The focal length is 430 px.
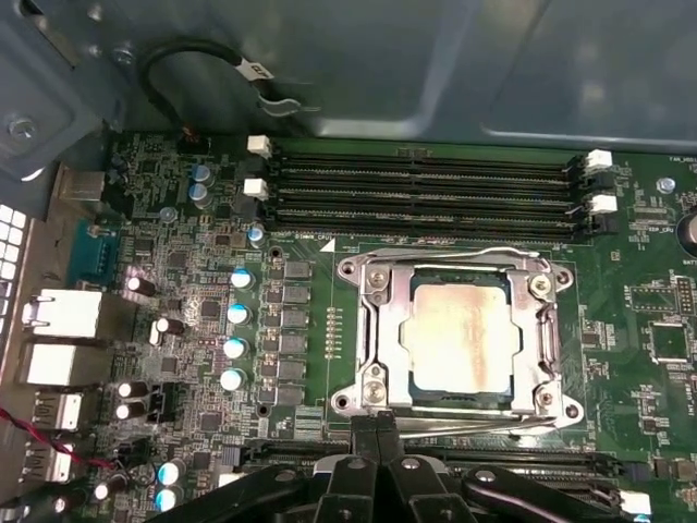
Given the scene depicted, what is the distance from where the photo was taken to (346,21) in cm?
14.0

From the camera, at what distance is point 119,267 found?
0.19 metres

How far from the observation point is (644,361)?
181 millimetres

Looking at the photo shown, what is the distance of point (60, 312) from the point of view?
0.505ft

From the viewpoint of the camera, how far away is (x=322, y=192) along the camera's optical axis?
0.20 metres

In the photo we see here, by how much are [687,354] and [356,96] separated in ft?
0.58

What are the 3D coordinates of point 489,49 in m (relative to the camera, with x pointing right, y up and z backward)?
(0.049, 0.074, -0.146)

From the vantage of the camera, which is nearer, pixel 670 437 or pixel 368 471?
pixel 368 471

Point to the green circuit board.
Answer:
(174, 218)

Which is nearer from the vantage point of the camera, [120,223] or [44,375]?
[44,375]

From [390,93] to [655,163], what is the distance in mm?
133

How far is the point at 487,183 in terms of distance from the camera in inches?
7.70

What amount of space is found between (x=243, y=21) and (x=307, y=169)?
0.07 m

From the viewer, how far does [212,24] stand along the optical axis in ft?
0.47

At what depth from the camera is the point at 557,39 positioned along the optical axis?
0.462ft

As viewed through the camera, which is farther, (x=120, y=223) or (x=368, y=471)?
(x=120, y=223)

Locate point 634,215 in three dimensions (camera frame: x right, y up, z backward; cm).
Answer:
(13.2, 2.3, -19.6)

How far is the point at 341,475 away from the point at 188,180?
14.8 centimetres
